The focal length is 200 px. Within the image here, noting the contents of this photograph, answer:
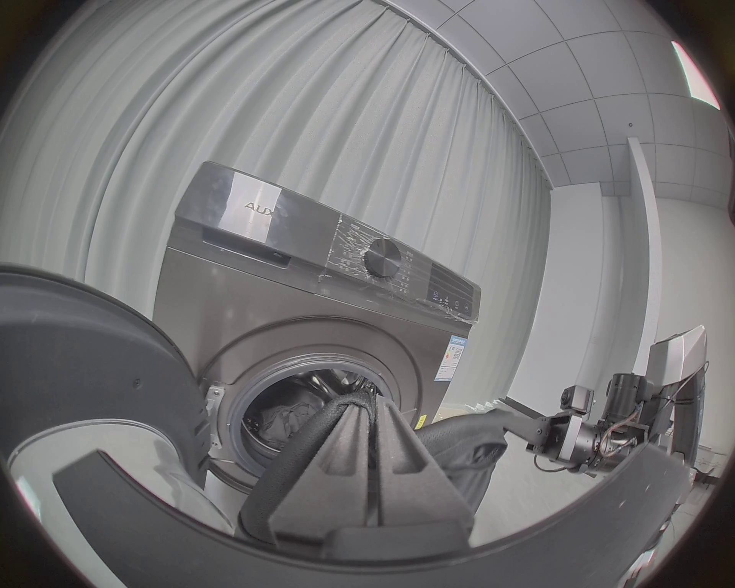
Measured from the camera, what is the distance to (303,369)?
0.947ft

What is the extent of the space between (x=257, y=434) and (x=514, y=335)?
7.137 feet

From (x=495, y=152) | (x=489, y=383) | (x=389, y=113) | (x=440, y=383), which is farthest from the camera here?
(x=489, y=383)

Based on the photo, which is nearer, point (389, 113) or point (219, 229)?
point (219, 229)

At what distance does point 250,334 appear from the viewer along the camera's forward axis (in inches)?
10.04

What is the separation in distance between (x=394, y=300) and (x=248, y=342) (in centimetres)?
23.6

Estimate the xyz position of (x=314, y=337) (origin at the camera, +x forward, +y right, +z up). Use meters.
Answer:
(0.299, -0.081, -0.068)

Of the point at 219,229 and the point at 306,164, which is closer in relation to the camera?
the point at 219,229

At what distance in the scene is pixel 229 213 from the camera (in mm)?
210

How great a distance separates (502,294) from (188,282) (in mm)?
1823

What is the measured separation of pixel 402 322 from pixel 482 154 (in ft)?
5.21

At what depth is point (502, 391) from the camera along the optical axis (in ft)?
5.96

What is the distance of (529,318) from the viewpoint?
180.2cm

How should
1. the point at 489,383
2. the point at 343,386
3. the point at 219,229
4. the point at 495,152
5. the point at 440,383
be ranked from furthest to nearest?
1. the point at 489,383
2. the point at 495,152
3. the point at 343,386
4. the point at 440,383
5. the point at 219,229

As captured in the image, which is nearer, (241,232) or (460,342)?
(241,232)

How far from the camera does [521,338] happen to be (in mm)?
1780

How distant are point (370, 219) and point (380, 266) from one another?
66.1 centimetres

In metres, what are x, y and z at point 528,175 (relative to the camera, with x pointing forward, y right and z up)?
(1.561, 1.717, 1.259)

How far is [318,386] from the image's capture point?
0.62 meters

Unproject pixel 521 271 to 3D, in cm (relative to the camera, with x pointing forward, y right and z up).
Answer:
(156.8, 144.2, 19.6)

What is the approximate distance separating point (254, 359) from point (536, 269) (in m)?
2.52

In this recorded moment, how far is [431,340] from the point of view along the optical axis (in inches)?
15.35

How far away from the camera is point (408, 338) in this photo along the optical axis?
364 mm
